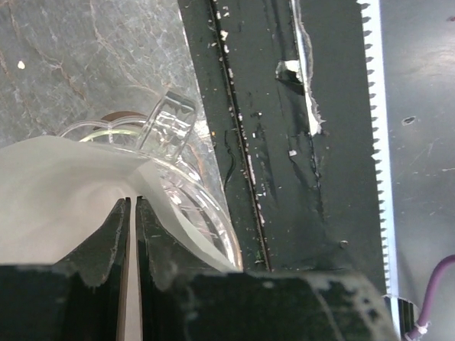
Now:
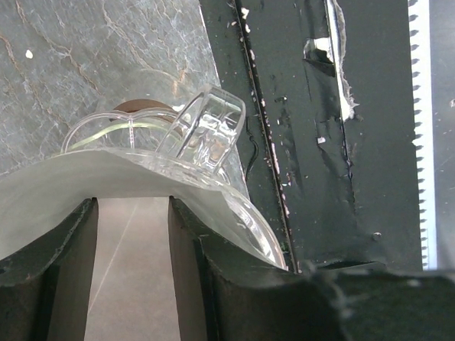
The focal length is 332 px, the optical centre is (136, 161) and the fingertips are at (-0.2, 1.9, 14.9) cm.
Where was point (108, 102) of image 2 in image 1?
[95, 113]
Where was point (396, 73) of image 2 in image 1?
[356, 94]
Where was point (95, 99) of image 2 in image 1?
[83, 110]
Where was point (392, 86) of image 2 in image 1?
[353, 105]
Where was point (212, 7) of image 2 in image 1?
[195, 29]
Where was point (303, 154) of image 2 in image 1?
[276, 165]
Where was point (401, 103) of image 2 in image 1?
[361, 121]
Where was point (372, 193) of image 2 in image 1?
[338, 203]
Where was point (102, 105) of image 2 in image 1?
[91, 116]
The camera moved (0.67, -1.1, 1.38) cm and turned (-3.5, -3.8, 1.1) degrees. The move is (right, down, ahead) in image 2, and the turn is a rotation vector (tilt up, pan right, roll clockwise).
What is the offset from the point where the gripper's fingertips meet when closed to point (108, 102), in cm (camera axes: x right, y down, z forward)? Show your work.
In image 1: (95, 113)
Lens distortion: small
Corrected for the turn = (95, 113) rotated by (3.5, 3.8, -1.1) degrees = (116, 93)
Parallax in y = 93 - 102 = -9 px, too small to triangulate
Depth by eye ≈ 30.0 cm
Right of the camera = (x - centre x) · depth / focal length = (108 - 136) · 30.0 / 332 = -2.5 cm
Down from the camera = (y - centre y) · depth / focal length = (102 - 161) · 30.0 / 332 = -5.3 cm
Offset = (right, down, depth) - fingertips = (-2.5, -5.3, 30.0) - (-0.2, 1.9, 14.9) = (-2.3, -7.2, 15.1) cm
Would the fingertips close on that exact spot? no
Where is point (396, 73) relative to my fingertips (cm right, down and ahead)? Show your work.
In image 1: (356, 94)
Lens distortion: small
Corrected for the turn = (356, 94) rotated by (3.5, 3.8, -1.1) degrees = (391, 64)
Parallax in y = 64 - 73 = -9 px, too small to triangulate
Depth by eye ≈ 26.0 cm
Right of the camera ≈ 20.7 cm
Down from the camera ≈ -7.0 cm
Offset = (right, down, depth) - fingertips = (20.7, -7.0, 26.0) - (-0.2, 1.9, 14.9) = (20.9, -8.9, 11.1) cm
Would the fingertips close on that exact spot? no
